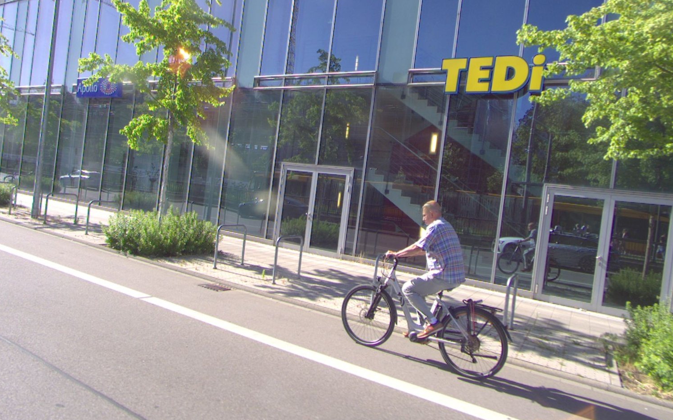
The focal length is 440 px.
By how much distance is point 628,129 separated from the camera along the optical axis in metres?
6.05

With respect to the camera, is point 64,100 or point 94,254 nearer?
point 94,254

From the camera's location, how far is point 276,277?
8.10 m

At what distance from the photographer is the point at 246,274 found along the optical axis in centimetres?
866

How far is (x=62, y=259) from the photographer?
7.87 m

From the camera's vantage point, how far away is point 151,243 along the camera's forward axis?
30.4 feet

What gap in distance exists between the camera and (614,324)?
8200mm

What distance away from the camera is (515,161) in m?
9.97

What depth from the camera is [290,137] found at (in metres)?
15.9

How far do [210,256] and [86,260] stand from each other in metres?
2.80

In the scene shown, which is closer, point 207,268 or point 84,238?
point 207,268

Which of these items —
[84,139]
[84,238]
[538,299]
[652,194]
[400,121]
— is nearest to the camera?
[652,194]

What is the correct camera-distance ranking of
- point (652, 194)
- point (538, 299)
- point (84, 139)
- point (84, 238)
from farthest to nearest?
point (84, 139)
point (84, 238)
point (538, 299)
point (652, 194)

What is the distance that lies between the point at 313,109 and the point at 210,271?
9.70m

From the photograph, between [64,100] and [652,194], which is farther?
[64,100]

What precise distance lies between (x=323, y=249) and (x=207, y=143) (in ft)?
16.6

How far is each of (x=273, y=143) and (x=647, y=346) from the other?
1246 cm

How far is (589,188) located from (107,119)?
1653 cm

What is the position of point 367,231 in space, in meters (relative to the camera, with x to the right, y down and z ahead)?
(1.29, 0.89, 18.97)

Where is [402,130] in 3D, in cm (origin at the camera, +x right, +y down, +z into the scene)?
(247, -290, 1689)

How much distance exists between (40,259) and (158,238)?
2342 millimetres

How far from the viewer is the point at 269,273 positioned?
9074mm

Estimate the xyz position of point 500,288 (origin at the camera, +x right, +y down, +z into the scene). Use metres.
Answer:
(3.62, 1.68, 9.96)
